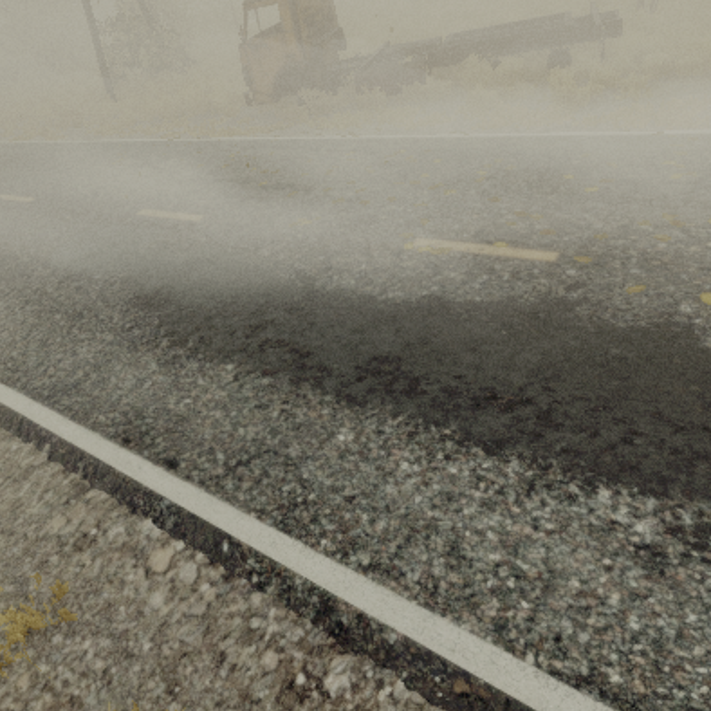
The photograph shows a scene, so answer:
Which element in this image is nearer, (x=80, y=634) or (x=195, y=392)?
(x=80, y=634)

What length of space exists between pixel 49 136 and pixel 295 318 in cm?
1560

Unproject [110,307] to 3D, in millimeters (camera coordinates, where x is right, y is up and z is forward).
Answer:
(-2894, 573, 6565)

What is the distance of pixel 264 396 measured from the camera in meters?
4.83

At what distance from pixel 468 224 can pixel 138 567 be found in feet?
15.4

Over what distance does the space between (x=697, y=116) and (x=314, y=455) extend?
769 cm

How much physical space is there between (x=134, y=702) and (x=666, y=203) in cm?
620

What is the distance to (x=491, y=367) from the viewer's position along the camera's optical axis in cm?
455

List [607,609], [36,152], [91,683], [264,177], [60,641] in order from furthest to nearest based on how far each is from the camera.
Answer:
[36,152]
[264,177]
[60,641]
[91,683]
[607,609]

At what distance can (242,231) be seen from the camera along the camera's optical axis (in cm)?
746

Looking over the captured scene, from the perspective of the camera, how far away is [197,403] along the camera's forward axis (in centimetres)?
493

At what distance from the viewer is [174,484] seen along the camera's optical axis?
4.30m

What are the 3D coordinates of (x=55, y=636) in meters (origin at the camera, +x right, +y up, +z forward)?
(-1.92, -1.77, 3.68)

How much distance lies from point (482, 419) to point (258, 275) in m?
3.29

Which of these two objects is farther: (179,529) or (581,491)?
(179,529)

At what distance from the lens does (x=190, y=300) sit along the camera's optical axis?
20.7 feet

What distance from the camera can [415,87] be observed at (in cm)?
1166

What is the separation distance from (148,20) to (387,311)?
21.1 meters

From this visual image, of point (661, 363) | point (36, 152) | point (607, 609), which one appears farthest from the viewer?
point (36, 152)

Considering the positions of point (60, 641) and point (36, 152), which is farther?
point (36, 152)

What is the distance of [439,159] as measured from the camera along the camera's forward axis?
8.28 meters

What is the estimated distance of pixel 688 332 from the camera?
4449 millimetres

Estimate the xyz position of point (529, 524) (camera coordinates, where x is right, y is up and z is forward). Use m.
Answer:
(0.99, -0.96, 3.52)
